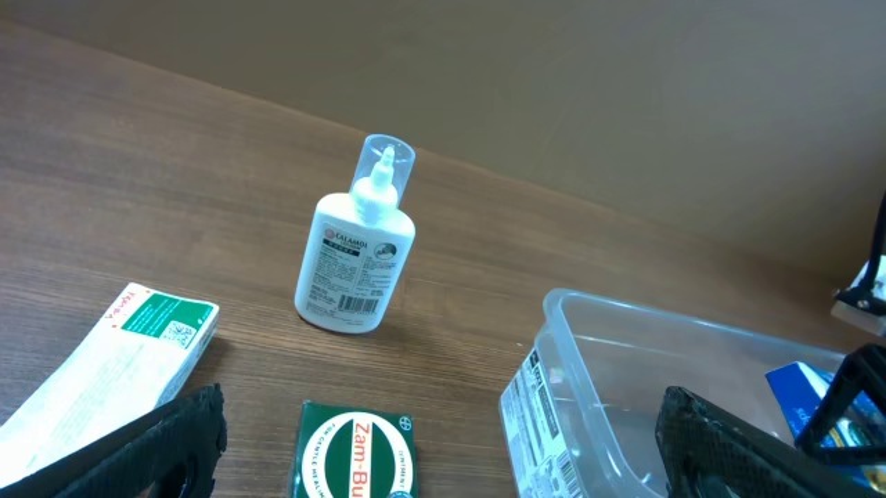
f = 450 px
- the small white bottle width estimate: 6.1 centimetres.
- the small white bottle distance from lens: 26.4 centimetres.
